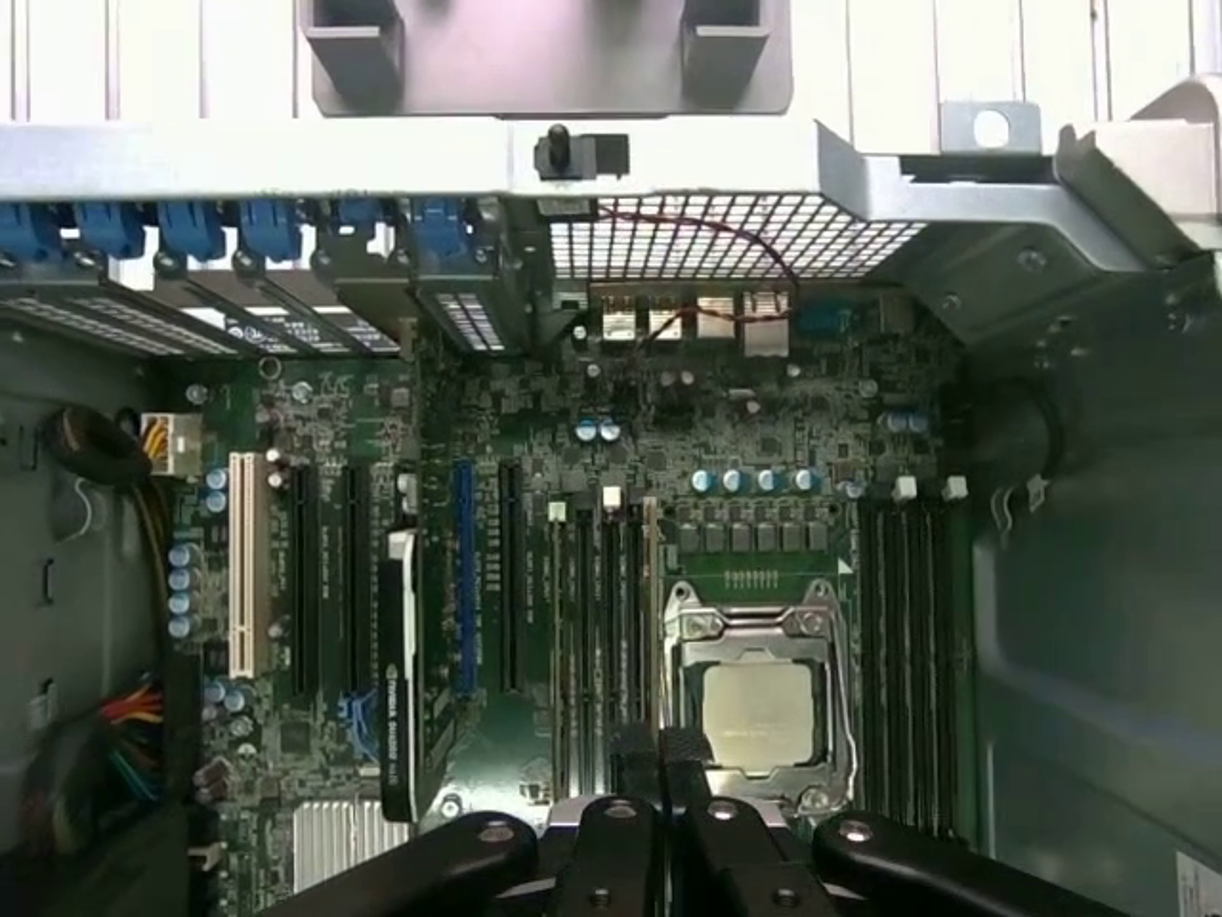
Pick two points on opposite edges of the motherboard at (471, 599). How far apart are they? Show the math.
Real span ≈ 31.6 cm
Edges: (172, 633), (967, 545)
Apparent span = sqrt((967 - 172)^2 + (633 - 545)^2) = 800 px
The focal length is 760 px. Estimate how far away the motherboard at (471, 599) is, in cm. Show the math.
Depth = focal length * real span / apparent span = 760 * 31.6 / 800 = 30.0 cm
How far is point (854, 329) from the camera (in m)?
0.309
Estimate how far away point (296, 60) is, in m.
0.326
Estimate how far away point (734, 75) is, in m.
0.315
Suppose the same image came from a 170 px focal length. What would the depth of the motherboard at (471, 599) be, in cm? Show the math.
Depth = focal length * real span / apparent span = 170 * 31.6 / 800 = 6.7 cm
